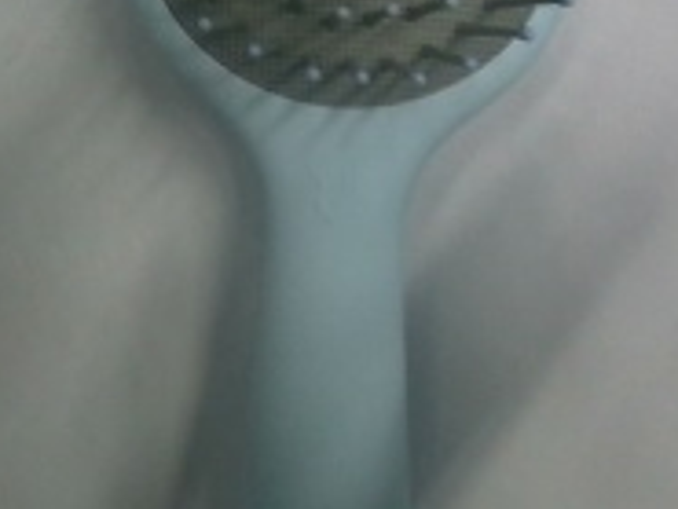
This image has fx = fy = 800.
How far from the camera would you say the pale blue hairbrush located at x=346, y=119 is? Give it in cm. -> 8.8 centimetres.
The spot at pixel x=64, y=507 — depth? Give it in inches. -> 5.1 inches.
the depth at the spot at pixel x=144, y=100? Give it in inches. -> 5.1 inches.
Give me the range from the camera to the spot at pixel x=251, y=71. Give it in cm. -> 8.5 centimetres.
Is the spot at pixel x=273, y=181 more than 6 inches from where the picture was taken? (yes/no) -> No.
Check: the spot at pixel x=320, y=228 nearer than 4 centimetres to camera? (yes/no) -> No.
